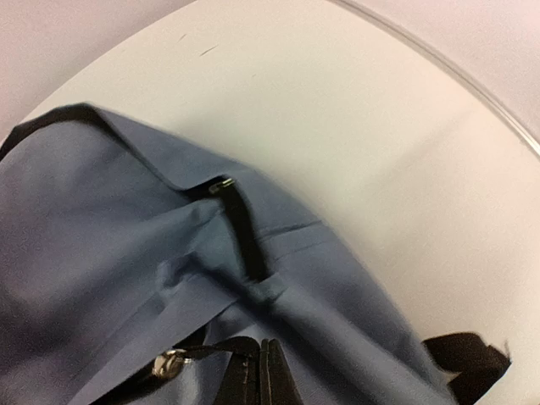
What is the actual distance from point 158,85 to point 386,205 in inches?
10.86

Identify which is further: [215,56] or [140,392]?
[215,56]

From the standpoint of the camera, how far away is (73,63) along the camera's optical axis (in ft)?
1.155

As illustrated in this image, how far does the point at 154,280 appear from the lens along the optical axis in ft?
0.593

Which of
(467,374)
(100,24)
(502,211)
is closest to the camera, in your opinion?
(467,374)

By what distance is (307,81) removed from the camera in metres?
0.276

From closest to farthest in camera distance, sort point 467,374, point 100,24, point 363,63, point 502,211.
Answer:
point 467,374 < point 502,211 < point 363,63 < point 100,24

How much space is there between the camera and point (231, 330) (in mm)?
160

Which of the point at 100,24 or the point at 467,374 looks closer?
the point at 467,374

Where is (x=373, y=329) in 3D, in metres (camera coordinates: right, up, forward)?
(0.063, -0.077, 0.159)

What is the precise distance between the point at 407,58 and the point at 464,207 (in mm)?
181

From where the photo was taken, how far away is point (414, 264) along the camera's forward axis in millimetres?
194

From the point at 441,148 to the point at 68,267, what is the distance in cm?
31.6

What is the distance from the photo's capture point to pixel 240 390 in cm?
6.1

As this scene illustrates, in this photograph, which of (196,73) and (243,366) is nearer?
(243,366)

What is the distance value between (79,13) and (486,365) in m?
0.604

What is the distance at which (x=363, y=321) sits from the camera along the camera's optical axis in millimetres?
161

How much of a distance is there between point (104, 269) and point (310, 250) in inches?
5.43

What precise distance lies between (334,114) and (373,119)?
3.6 centimetres

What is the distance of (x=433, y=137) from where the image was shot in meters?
0.234

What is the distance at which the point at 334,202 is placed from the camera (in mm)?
221

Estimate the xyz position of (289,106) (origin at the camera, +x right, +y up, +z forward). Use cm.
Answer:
(1.9, 9.1, 26.6)

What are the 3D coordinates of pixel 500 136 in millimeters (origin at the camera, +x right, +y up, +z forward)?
(232, 66, 226)
